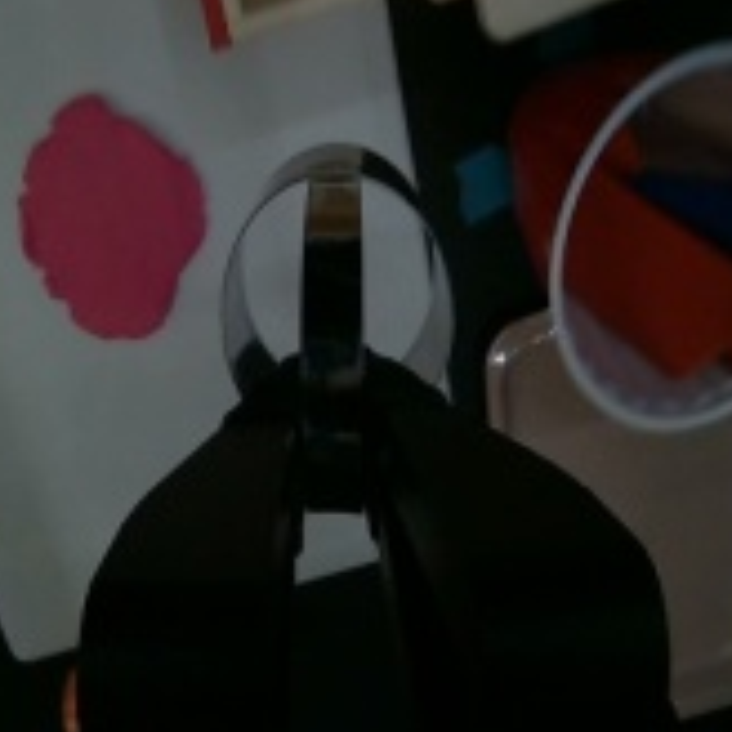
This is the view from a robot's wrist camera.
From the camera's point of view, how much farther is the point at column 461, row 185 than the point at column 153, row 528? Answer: 25.5 cm
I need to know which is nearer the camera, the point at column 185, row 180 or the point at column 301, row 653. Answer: The point at column 185, row 180
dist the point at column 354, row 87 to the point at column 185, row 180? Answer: 8.5 cm
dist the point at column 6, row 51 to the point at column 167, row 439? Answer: 16.6 cm
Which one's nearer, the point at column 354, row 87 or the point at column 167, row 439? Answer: The point at column 354, row 87
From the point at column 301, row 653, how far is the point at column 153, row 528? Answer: 36.3 cm
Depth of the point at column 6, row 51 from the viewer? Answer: 29.4 cm
